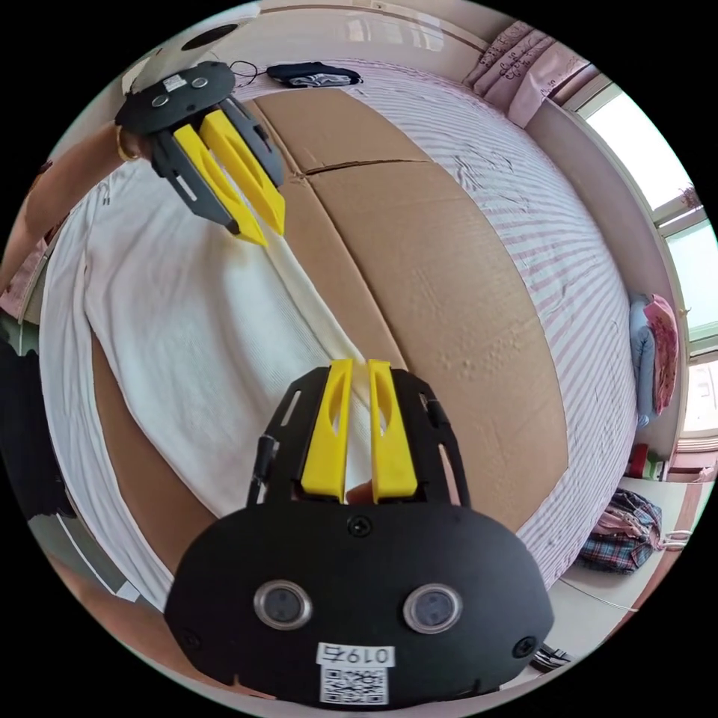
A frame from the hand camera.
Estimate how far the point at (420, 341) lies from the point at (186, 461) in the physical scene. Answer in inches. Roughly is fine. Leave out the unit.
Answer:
12
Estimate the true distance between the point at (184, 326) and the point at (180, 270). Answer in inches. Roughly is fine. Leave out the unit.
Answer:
3
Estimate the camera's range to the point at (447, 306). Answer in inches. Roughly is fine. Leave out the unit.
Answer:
10
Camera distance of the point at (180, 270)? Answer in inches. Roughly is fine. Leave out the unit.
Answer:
7
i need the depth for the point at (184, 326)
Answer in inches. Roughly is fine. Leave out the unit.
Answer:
7
